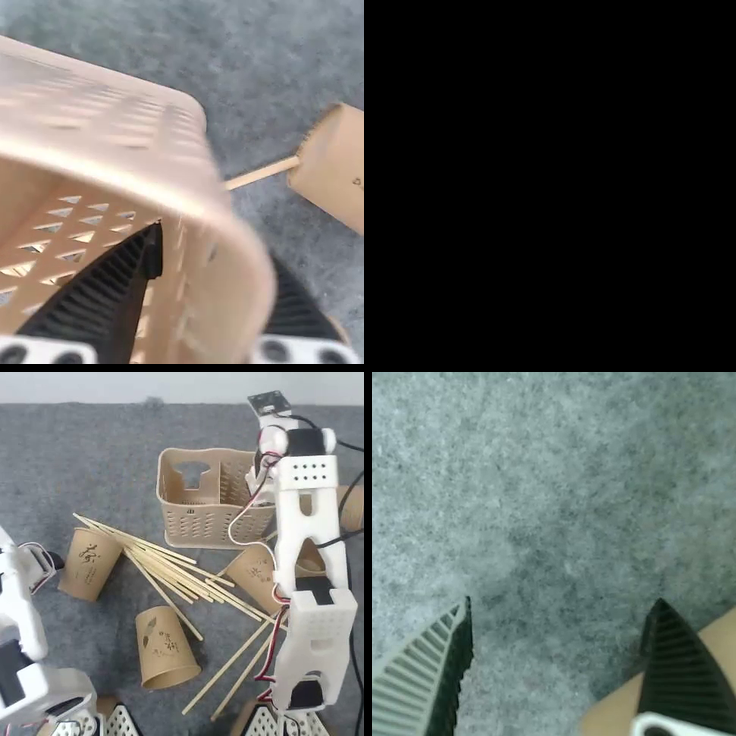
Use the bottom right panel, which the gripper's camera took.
the point at (534,546) z-depth - 152 millimetres
the point at (569,729) depth estimate - 169 millimetres
straight-line distance the point at (586,651) to the point at (534,546) - 48 millimetres
range the point at (616,395) to the point at (415,546) - 92 millimetres
distance the point at (589,628) to the point at (482,557) - 51 millimetres
